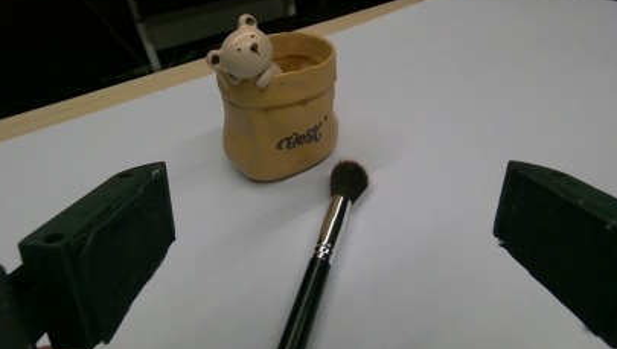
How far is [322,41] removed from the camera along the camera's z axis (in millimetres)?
221

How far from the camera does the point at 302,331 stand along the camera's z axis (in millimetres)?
147

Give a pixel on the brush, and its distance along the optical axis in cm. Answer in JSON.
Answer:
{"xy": [320, 249], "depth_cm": 17.5}

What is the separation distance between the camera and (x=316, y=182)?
228 mm

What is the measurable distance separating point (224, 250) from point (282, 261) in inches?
1.38

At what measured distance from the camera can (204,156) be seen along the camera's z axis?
25.9cm

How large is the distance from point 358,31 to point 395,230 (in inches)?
12.83

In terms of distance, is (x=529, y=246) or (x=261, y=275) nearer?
(x=529, y=246)

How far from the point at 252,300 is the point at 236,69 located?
0.118 meters

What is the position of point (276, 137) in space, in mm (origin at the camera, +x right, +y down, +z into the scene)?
(-20, -23, 207)

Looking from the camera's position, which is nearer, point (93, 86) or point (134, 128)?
point (134, 128)

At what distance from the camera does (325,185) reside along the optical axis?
22.6cm

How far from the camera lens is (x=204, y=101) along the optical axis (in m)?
0.324

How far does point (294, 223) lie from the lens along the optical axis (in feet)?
0.665

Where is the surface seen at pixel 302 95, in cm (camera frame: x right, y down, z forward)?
(-0.4, -4.7, 19.7)

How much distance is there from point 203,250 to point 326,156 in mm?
106

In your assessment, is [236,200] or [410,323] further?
[236,200]

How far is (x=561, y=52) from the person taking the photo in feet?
1.168

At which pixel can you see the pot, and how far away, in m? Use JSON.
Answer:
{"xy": [279, 115], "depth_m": 0.198}
